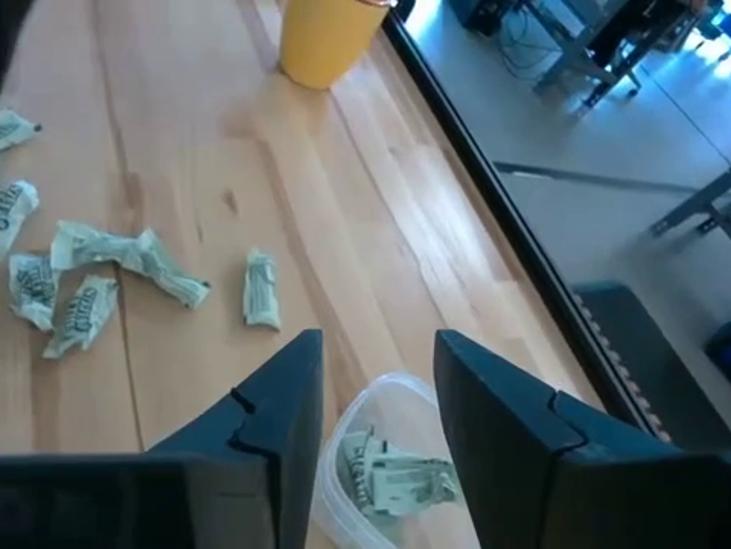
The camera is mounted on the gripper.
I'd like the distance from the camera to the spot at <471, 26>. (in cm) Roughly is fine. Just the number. 346
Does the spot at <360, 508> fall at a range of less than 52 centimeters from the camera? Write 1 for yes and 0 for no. 1
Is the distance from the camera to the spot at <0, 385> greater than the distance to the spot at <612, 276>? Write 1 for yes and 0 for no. 0
